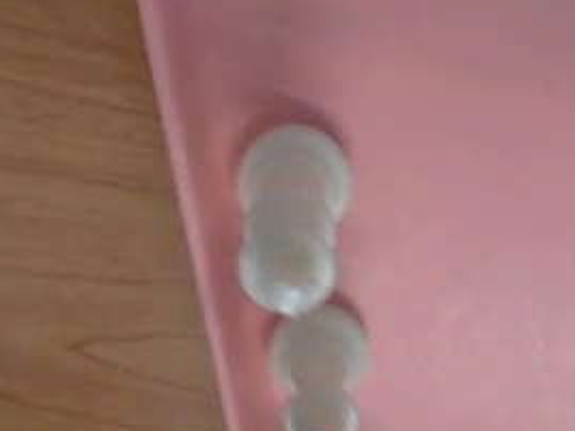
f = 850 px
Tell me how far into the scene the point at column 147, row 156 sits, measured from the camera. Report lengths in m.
Roughly 0.152 m

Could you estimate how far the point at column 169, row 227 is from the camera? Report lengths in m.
Roughly 0.157 m

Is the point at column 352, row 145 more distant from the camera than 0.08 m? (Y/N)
Y

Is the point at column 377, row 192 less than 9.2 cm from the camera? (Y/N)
N

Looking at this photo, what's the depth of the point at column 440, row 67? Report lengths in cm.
Roughly 14.3 cm

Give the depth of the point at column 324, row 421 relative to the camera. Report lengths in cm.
Roughly 13.6 cm

